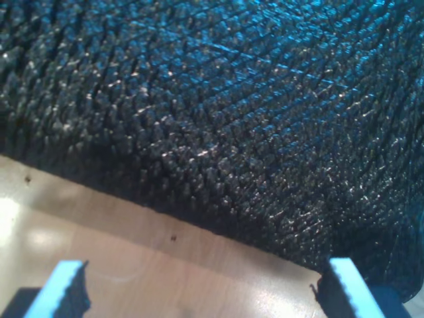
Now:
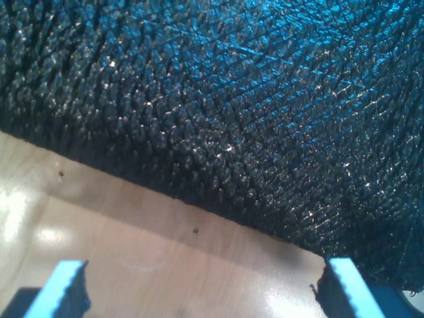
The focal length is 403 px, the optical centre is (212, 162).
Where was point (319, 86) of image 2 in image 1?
[299, 86]
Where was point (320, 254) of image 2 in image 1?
[301, 264]
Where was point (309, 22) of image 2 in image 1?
[288, 17]
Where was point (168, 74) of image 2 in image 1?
[134, 73]
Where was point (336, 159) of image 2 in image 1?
[316, 164]
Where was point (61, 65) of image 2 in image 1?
[14, 64]
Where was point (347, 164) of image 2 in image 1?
[328, 169]
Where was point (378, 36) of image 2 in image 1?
[362, 32]
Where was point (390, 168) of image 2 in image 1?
[374, 173]
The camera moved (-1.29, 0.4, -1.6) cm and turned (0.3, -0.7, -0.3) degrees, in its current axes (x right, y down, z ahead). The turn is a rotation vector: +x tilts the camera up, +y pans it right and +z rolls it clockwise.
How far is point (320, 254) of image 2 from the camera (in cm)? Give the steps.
Same point in image 1: (301, 264)
Lens distortion: small
Corrected for the turn = (301, 264) rotated by (-0.3, 0.7, 0.3) degrees = (306, 267)
Disparity in x = 306 - 320 = -14 px
Pixels from centre = 306 - 212 = 94 px
Depth = (focal length · move right - pixels from centre · move ahead) / disparity = (403 · (-1.29) - 94 · (-1.6)) / (-14) = (-519.87 - (-150.4)) / (-14) = -369.47 / (-14) = 26.4 cm
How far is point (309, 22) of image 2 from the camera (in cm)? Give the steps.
Same point in image 1: (288, 17)
Lens distortion: small
Corrected for the turn = (288, 17) rotated by (-0.3, 0.7, 0.3) degrees = (294, 19)
Disparity in x = 294 - 309 = -15 px
Pixels from centre = 294 - 212 = 82 px
Depth = (focal length · move right - pixels from centre · move ahead) / disparity = (403 · (-1.29) - 82 · (-1.6)) / (-15) = (-519.87 - (-131.2)) / (-15) = -388.67 / (-15) = 25.9 cm
